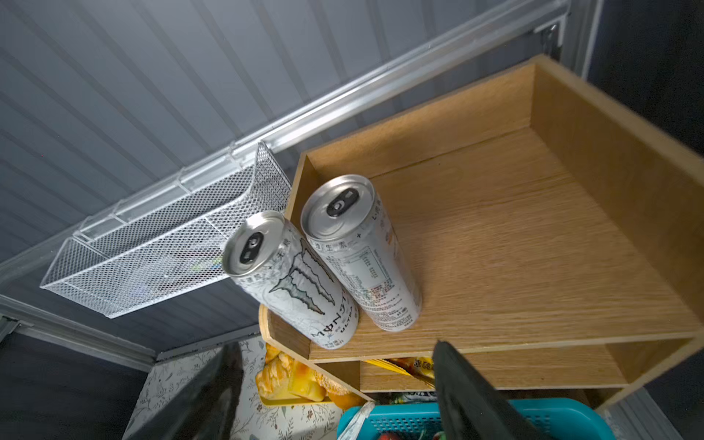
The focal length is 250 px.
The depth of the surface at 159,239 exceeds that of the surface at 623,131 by 0.123 m.
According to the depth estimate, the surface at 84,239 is 0.436 m from the camera.
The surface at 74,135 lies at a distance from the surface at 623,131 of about 0.614 m.
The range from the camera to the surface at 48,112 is 0.327 m.
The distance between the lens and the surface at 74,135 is 0.349 m.
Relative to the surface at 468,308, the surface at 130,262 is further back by 0.112 m.
